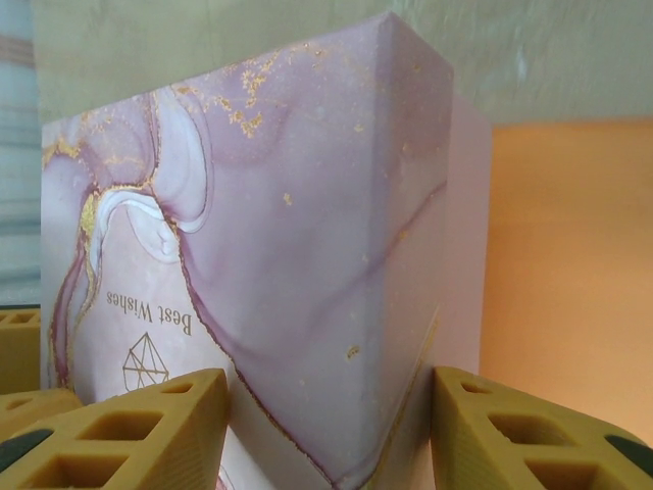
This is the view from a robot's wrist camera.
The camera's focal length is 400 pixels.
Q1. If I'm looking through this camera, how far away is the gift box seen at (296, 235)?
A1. Approximately 0.076 meters.

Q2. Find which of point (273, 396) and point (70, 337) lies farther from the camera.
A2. Point (70, 337) is further.

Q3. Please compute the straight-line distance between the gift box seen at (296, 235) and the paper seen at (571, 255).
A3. Straight line: 0.117 meters.

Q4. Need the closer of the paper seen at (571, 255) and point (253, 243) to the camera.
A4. Point (253, 243), it seems.

